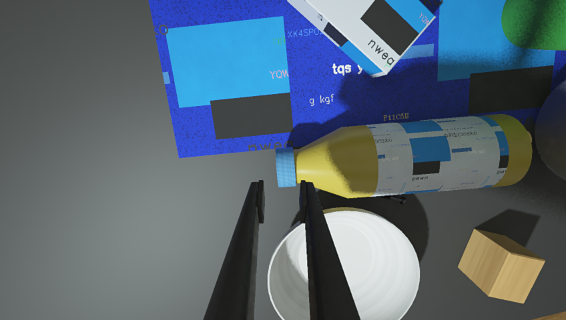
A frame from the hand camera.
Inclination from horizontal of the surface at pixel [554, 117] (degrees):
90
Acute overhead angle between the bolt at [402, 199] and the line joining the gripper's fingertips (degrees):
14
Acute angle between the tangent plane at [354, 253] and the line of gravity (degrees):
90
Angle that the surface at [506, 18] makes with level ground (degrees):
76
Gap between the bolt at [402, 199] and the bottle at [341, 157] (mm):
15
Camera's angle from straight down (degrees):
13
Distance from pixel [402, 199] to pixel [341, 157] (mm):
93
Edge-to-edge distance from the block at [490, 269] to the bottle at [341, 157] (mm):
53
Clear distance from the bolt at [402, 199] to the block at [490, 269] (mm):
73
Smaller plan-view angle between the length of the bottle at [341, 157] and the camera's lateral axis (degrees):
5
